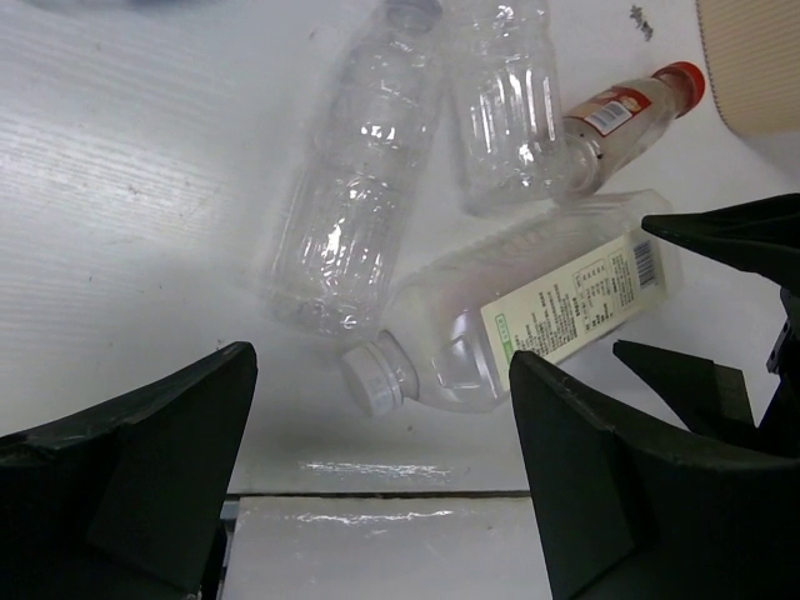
Would it be wrong to say the gripper is to the right of the red-capped bottle at (625, 106) in the wrist camera image?
=> yes
To slide the red-capped bottle at (625, 106) toward the centre of the photo, which side of it should I push, right or left?
=> right
